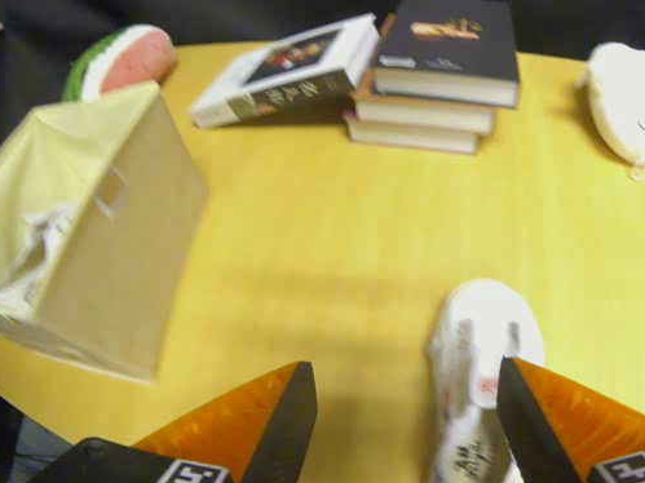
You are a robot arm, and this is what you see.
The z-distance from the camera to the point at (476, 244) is 40 centimetres.
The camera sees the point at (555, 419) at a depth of 9 centimetres.
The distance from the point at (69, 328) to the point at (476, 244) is 38 centimetres.
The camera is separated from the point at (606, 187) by 41 centimetres.
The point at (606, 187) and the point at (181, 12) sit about 91 centimetres from each other.
